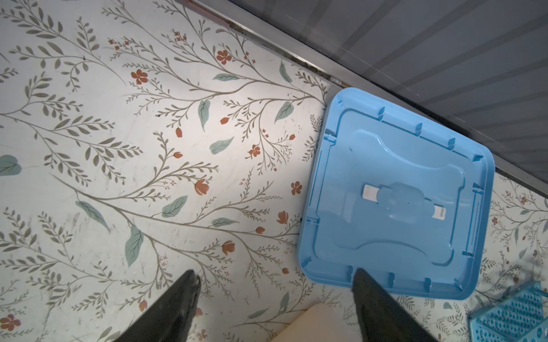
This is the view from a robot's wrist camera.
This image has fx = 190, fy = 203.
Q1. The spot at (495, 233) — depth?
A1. 14.3 inches, roughly.

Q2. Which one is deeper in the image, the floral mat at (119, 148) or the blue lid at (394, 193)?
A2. The blue lid, it's more distant.

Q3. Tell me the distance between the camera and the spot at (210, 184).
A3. Its depth is about 8.8 inches.

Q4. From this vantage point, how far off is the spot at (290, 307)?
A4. Estimated at 9.9 inches.

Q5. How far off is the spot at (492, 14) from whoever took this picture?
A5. Somewhere near 7.0 inches.

